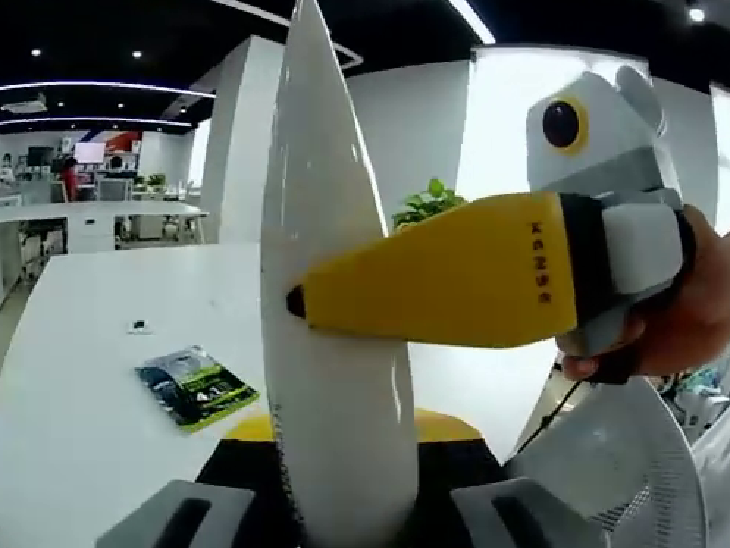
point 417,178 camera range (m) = 2.84
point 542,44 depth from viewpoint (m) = 1.86
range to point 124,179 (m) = 2.82
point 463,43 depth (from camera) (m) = 2.38
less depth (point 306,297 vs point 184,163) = point 306,297
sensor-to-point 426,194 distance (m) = 1.36
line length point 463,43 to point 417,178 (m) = 1.57
